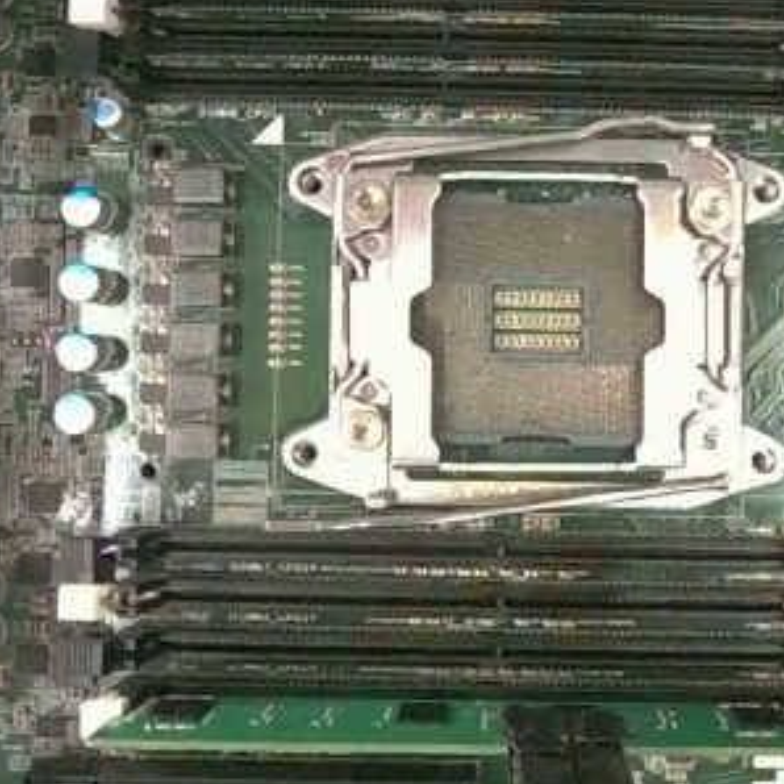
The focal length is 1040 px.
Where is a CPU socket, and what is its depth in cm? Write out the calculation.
Position in the image: (538, 303)
Opposite edges: (334, 316), (744, 320)
Span in pixels = √((744 - 334)² + (320 - 316)²) = 410 px
True span ≈ 8.4 cm
Distance = focal length × true span / span in pixels = 1040 × 8.4 / 410 = 21.3 cm
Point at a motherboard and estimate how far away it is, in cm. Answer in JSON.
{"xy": [440, 311], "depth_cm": 21.3}
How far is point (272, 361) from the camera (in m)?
0.216
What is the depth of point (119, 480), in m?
0.215
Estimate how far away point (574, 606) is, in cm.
21.3
